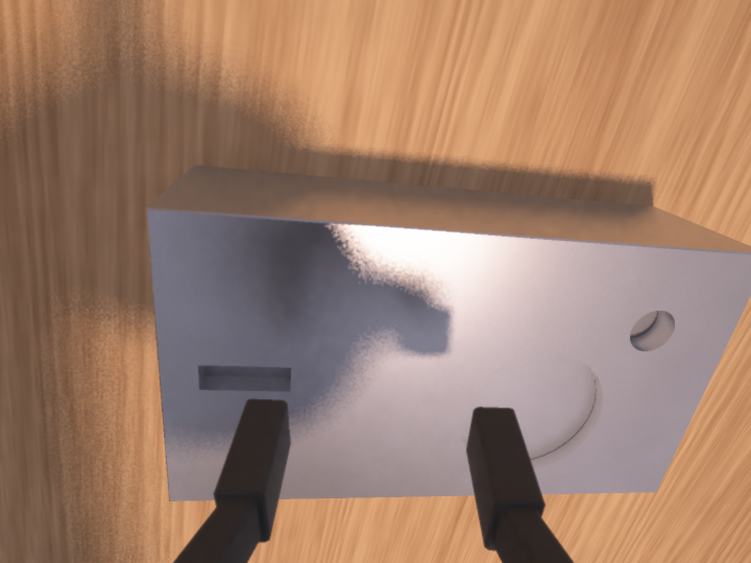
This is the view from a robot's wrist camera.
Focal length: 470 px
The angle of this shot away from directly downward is 25°.
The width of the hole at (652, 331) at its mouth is 15mm.
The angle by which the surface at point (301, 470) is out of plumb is 90°.
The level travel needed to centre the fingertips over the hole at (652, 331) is 90mm.
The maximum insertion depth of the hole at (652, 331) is 8mm.
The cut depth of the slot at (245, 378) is 7mm.
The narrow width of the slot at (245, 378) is 9mm.
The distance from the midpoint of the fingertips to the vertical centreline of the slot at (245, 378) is 35mm.
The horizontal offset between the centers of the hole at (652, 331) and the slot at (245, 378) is 125mm.
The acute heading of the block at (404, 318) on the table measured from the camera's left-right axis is 7°.
